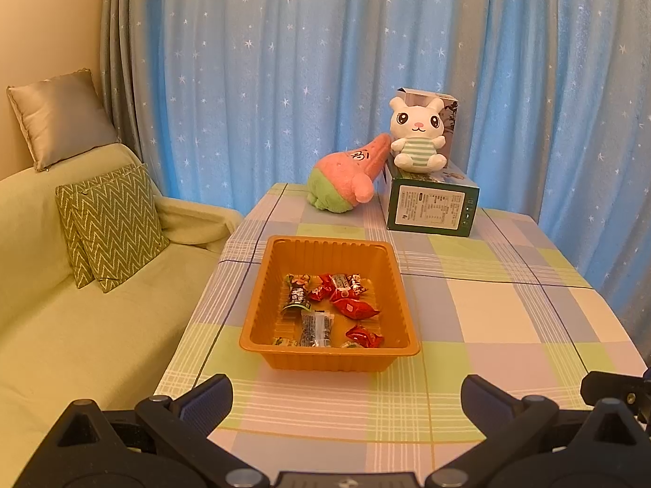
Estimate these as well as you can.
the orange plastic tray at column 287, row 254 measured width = 21 cm.
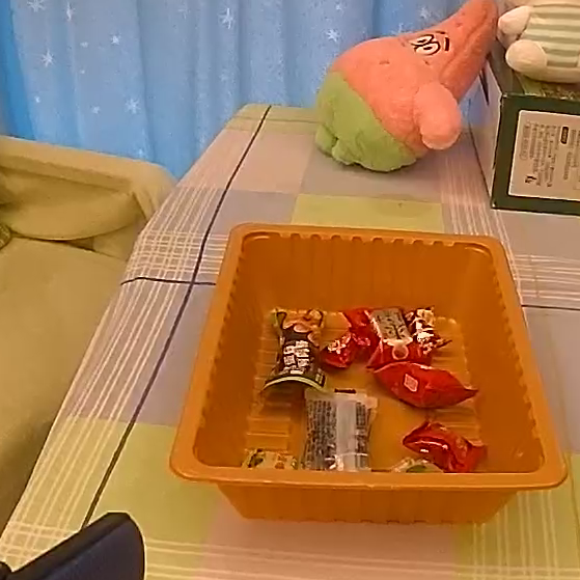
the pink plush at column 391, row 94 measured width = 21 cm.
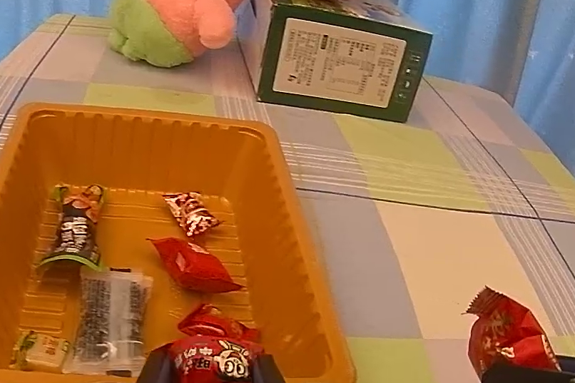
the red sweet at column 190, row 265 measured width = 3 cm.
